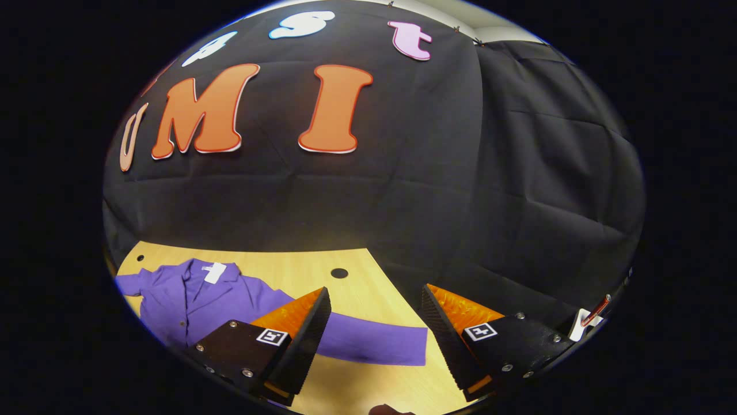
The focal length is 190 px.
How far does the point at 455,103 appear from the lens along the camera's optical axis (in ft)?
1.713

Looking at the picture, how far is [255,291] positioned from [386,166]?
56.3 centimetres

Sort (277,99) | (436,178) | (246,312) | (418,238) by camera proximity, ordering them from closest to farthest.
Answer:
(246,312) < (277,99) < (436,178) < (418,238)

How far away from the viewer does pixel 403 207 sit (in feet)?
2.210

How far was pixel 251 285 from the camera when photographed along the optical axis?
15.04 inches

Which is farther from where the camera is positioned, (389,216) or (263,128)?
(389,216)

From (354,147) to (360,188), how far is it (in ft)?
0.497

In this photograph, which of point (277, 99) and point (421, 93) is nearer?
point (277, 99)

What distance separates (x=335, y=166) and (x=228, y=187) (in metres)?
0.331

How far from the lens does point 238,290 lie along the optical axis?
1.135ft

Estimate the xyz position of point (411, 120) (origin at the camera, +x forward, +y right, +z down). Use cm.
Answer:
(51.8, 13.8, -34.5)

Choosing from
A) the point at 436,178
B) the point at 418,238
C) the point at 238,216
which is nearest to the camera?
the point at 238,216

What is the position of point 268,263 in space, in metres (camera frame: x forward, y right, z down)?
(0.520, -0.329, 0.181)

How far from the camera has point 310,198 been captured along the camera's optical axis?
539mm

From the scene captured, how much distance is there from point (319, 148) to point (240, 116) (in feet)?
0.850

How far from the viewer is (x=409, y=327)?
327mm

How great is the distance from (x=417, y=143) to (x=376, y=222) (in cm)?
35.2

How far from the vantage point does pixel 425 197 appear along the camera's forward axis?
0.675 meters

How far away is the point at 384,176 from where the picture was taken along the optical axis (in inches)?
23.35

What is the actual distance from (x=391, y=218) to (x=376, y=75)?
1.847 ft

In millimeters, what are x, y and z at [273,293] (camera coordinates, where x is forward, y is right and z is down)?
(378, -239, 224)

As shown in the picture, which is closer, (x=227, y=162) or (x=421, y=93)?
(x=227, y=162)

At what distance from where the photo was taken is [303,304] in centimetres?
10.8
